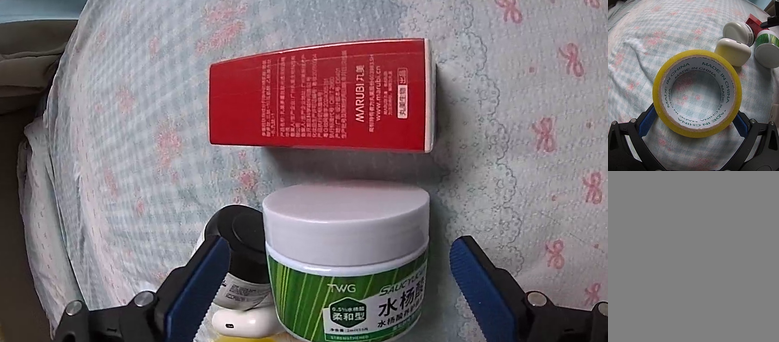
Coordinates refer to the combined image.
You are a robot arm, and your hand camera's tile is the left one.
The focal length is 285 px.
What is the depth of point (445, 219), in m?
0.130
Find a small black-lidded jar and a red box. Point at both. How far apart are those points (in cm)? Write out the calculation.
Small black-lidded jar: at (240, 261), depth ≈ 13.5 cm
Red box: at (321, 97), depth ≈ 10.7 cm
Gap in the image plane ≈ 8.9 cm
Depth gap = 13.5 − 10.7 = 2.8 cm
Total distance = √(gap in the image plane² + depth gap²) = √(8.9² + 2.8²) = 9.3 cm
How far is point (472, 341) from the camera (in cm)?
12.6
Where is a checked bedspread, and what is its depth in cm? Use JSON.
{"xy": [545, 76], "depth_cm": 10.0}
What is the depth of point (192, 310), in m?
0.072
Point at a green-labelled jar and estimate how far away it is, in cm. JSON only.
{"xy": [347, 265], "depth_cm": 8.6}
